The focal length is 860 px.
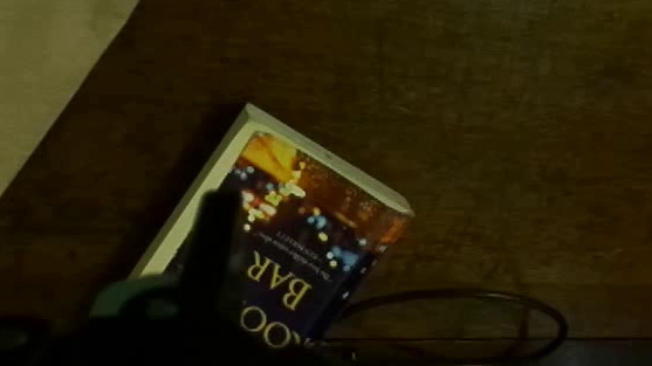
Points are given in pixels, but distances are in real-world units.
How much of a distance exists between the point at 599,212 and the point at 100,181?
0.929 ft

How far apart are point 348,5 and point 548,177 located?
0.517ft

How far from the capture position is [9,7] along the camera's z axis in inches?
15.07

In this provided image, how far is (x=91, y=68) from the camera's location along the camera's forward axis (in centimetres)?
40.3

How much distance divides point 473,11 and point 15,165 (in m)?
0.240

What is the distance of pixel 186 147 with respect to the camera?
432 millimetres

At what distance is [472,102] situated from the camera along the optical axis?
458 mm

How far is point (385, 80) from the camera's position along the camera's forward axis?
17.39 inches

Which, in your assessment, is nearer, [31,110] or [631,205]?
[31,110]

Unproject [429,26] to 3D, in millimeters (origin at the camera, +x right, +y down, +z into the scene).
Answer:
(53, -80, 435)

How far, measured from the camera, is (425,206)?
0.478 meters

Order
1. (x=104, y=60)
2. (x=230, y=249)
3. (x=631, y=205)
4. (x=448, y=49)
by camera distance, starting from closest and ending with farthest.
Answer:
(x=230, y=249) < (x=104, y=60) < (x=448, y=49) < (x=631, y=205)

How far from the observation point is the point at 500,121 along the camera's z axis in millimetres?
466

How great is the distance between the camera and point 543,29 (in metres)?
0.450

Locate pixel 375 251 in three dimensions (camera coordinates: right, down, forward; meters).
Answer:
(0.025, 0.034, 0.437)

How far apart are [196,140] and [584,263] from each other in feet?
0.804

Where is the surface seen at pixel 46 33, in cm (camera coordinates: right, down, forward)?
(-12.9, -6.9, 39.1)

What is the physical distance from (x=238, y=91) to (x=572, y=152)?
194 mm

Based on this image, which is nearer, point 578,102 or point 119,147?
point 119,147

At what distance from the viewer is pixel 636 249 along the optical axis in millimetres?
522

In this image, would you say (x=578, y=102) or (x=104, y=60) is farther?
(x=578, y=102)

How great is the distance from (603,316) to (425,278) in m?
0.123

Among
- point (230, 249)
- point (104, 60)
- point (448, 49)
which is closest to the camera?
point (230, 249)
